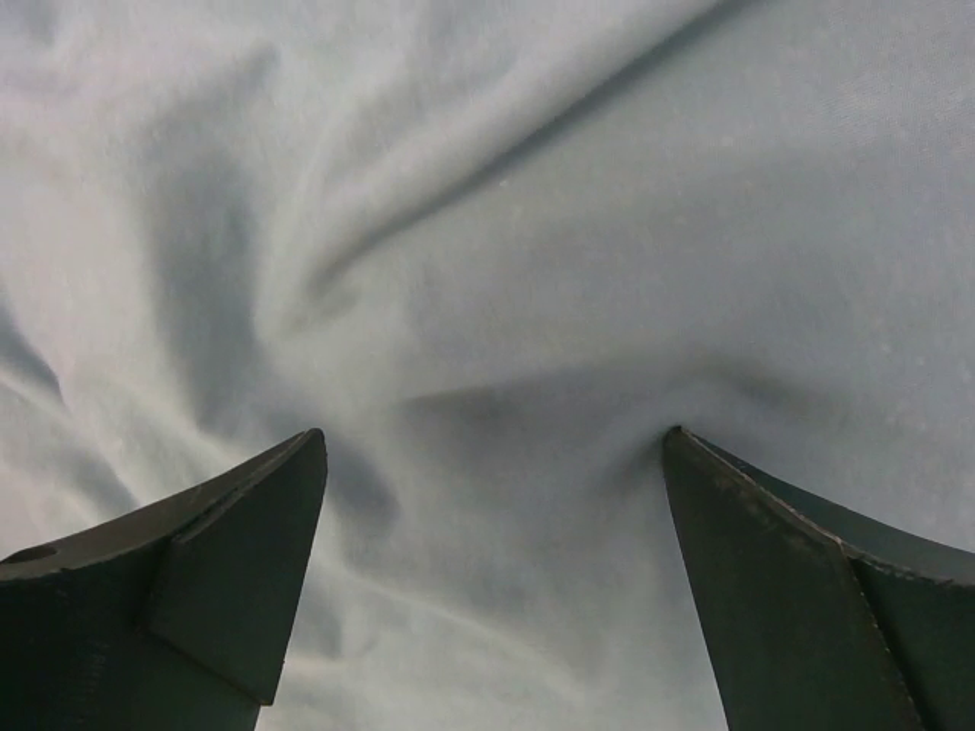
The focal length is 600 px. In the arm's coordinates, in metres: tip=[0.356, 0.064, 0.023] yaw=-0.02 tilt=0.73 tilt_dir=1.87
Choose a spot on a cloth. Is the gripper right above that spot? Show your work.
Cloth: pixel (492, 242)
Where the gripper would land: (508, 431)
Gap right in the image ~ -0.003 m
Gap up in the image ~ 0.050 m
Image right, in the arm's axes = (cos(yaw), sin(yaw)) = (cos(-0.02), sin(-0.02)) = (1.000, -0.020)
Image up, in the arm's axes = (-sin(yaw), cos(yaw)) = (0.020, 1.000)
Move = gap right * image right + gap up * image up = -0.003 * (1.000, -0.020) + 0.050 * (0.020, 1.000) = (-0.002, 0.050) m
Goal = tip + move = (0.356, 0.064) + (-0.002, 0.050) = (0.354, 0.114) m
Length of the move = sqrt((-0.002)**2 + 0.050**2) = 0.050 m
Lined up (within 0.02 m)? 0.050 >= 0.02, so no
